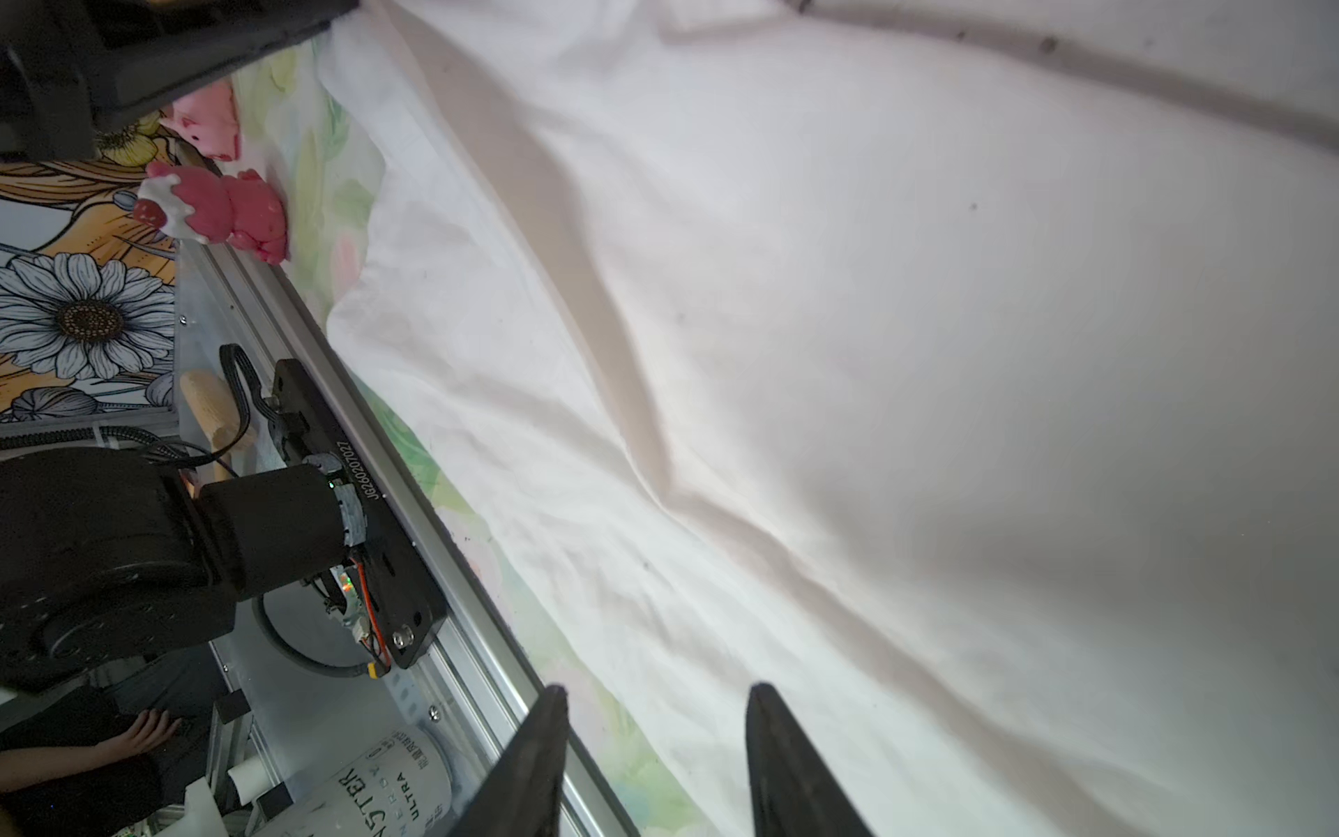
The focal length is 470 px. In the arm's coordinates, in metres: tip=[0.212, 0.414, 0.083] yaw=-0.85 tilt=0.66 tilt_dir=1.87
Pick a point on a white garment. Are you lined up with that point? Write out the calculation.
White garment: at (848, 333)
Spot straight below the gripper: (774, 571)
Gap right in the picture ≈ 0.017 m
Gap up in the picture ≈ 0.069 m
Picture right, in the arm's axes = (cos(yaw), sin(yaw)) = (cos(-0.85), sin(-0.85)) = (0.660, -0.751)
Picture up, in the arm's axes = (-sin(yaw), cos(yaw)) = (0.751, 0.660)
Move = gap right * picture right + gap up * picture up = 0.017 * (0.660, -0.751) + 0.069 * (0.751, 0.660) = (0.063, 0.033) m
New position = tip + move = (0.212, 0.414) + (0.063, 0.033) = (0.275, 0.447) m
Distance to move = sqrt(0.063^2 + 0.033^2) = 0.071 m
Lined up (within 0.02 m)? 0.071 >= 0.02, so no
